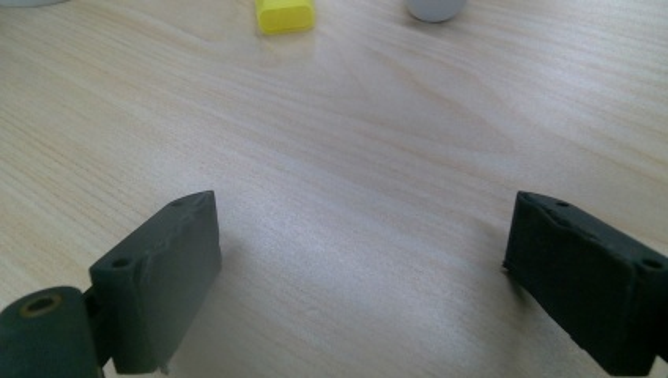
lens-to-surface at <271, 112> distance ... 127 mm
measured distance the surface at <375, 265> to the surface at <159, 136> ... 88 mm
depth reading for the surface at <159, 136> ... 123 mm
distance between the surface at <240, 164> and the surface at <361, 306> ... 61 mm
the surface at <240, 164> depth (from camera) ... 117 mm
